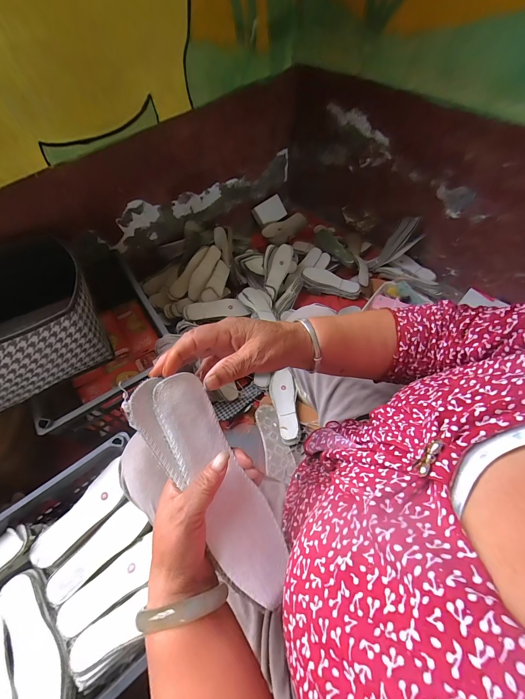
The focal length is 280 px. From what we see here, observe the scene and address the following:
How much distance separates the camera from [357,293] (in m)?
1.076

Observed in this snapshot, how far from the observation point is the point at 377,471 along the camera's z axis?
0.757ft

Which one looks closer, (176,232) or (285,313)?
(285,313)

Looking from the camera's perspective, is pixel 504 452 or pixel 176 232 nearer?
pixel 504 452

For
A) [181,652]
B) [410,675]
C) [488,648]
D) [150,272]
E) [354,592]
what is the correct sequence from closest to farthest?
1. [488,648]
2. [410,675]
3. [354,592]
4. [181,652]
5. [150,272]

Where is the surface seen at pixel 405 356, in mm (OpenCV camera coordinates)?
(161, 8, 319)

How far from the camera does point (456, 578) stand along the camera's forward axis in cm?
13.8

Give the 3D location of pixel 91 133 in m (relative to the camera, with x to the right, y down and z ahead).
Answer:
(-0.467, -0.590, 0.771)

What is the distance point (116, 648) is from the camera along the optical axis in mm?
456

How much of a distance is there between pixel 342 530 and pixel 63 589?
598 mm

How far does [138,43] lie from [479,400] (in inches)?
45.85

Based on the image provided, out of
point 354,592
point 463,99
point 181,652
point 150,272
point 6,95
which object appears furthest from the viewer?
point 150,272

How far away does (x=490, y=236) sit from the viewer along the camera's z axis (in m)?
0.908

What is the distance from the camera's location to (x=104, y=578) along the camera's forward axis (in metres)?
0.517

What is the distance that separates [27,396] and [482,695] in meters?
0.798

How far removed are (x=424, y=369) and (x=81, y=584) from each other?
68.3cm

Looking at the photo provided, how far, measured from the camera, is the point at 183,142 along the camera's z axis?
96.6 centimetres

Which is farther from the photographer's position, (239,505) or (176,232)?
(176,232)

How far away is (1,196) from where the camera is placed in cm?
71.0

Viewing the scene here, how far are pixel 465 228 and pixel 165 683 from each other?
1.237 m

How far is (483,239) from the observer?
930mm

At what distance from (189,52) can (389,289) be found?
1.051m

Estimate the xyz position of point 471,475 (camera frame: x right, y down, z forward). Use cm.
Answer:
(13.5, 8.1, 18.2)
